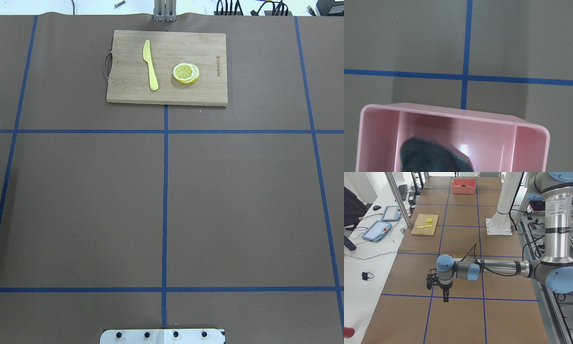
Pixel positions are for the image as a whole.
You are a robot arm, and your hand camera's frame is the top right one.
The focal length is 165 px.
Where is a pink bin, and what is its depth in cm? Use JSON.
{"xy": [433, 125], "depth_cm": 31.5}
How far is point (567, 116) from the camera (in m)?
0.299
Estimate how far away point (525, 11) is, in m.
0.300
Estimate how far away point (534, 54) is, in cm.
30.1
